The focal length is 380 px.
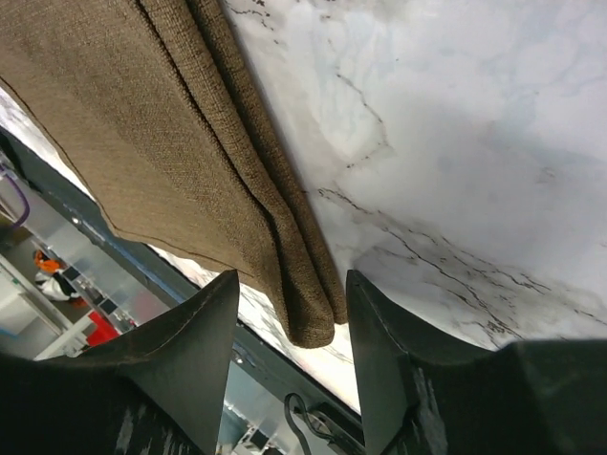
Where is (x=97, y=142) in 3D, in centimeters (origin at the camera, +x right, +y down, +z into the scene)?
(-12.0, -4.9, 21.9)

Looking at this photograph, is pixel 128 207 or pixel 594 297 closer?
pixel 594 297

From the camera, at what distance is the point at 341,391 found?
0.858 ft

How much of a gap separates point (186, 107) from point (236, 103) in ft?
0.049

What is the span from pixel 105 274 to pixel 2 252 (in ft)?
6.837

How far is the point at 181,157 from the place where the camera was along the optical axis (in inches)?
6.02

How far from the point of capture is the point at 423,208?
0.105m

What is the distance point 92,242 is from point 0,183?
34.4 cm

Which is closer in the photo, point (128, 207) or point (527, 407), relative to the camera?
point (527, 407)

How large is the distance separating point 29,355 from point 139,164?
7.651 feet

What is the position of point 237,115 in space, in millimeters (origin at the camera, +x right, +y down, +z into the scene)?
(-19, -33, 111)

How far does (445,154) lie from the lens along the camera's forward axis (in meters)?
0.089

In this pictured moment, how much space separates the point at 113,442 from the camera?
0.193ft

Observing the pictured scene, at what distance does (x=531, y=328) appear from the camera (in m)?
0.110

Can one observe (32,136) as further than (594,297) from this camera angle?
Yes

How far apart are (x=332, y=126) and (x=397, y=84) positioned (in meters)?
0.025

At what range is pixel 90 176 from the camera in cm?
26.7

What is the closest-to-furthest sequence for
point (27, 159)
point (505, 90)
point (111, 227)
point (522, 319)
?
point (505, 90) < point (522, 319) < point (111, 227) < point (27, 159)

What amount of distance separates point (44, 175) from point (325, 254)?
1.214 ft

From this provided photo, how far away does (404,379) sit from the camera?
60 mm

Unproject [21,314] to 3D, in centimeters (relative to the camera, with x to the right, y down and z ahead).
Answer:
(-149.1, 46.3, 197.0)

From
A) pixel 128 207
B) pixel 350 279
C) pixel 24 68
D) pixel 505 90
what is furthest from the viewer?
pixel 128 207

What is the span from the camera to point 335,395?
282mm
